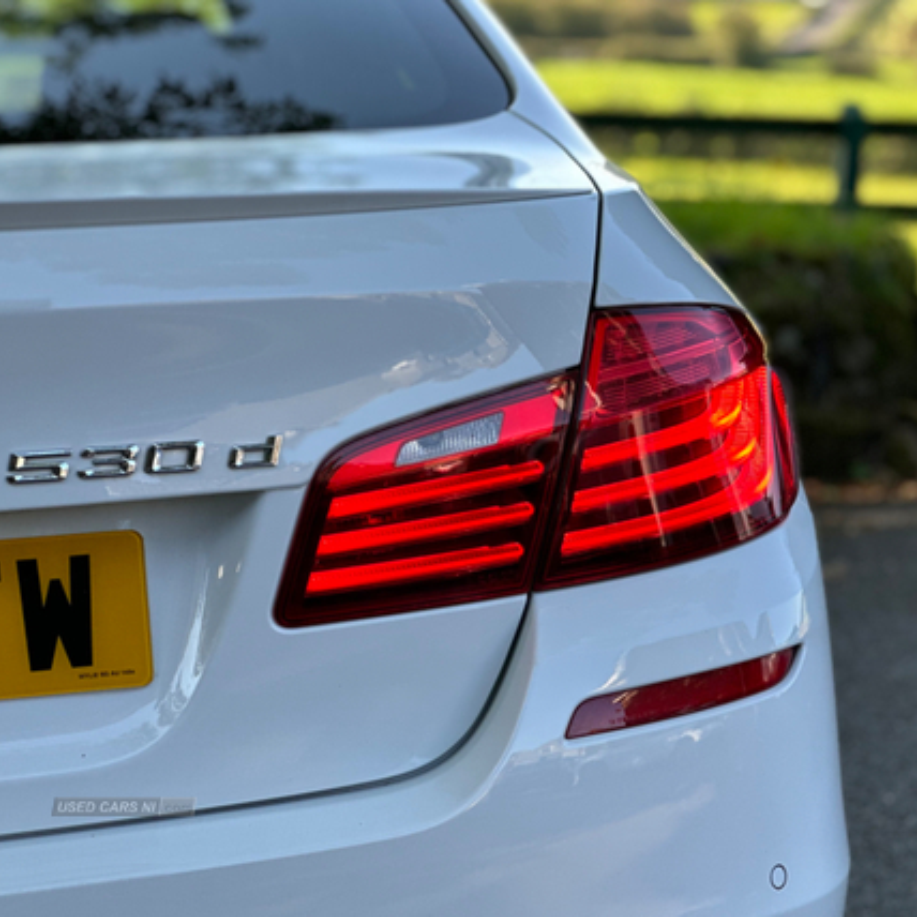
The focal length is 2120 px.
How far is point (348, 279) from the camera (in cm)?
145.1
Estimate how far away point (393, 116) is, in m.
1.70
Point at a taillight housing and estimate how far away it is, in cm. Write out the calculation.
Location: (555, 478)
Edge pixels: (286, 573), (778, 397)
Apparent size = √((778 − 286)² + (573 − 397)²) = 523 px
Actual size ≈ 36.4 cm
Depth = focal length × actual size / apparent size = 2120 × 36.4 / 523 = 147.5 cm
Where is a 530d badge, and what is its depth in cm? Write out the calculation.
Location: (131, 461)
Edge pixels: (9, 468), (281, 451)
Apparent size = √((281 − 9)² + (468 − 451)²) = 273 px
Actual size ≈ 18.3 cm
Depth = focal length × actual size / apparent size = 2120 × 18.3 / 273 = 142.1 cm
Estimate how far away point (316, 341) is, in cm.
144.1
